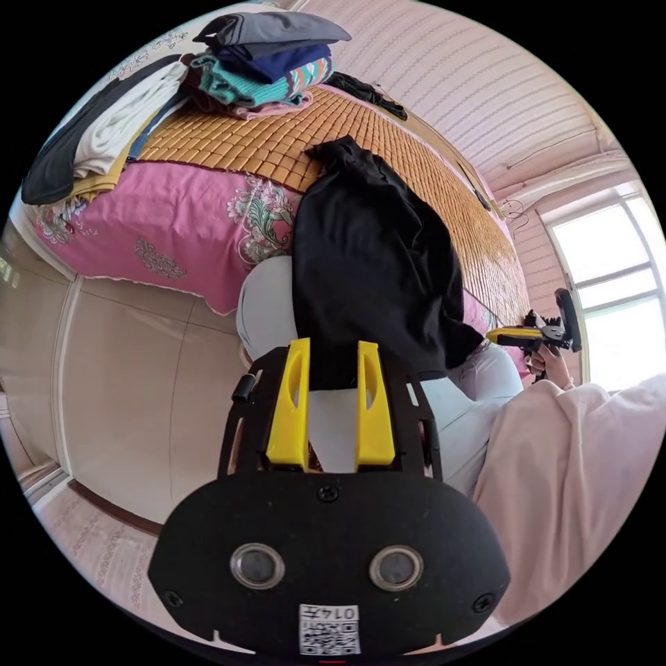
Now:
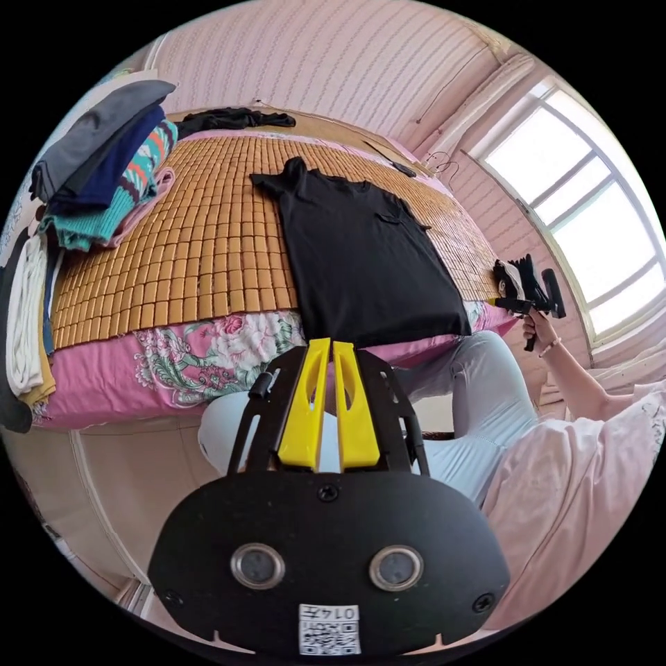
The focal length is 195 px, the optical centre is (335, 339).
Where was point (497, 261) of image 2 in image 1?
[531, 311]
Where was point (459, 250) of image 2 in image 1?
[505, 283]
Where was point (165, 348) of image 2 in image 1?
[270, 199]
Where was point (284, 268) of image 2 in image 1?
hidden
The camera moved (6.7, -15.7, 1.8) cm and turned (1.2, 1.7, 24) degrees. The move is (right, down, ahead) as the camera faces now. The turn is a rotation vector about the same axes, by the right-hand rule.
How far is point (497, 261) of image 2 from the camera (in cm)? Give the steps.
Same point in image 1: (531, 311)
Lens distortion: too large to triangulate
Depth ≈ 72.5 cm
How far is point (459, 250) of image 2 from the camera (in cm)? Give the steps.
Same point in image 1: (505, 283)
Lens distortion: too large to triangulate
Depth ≈ 67.4 cm
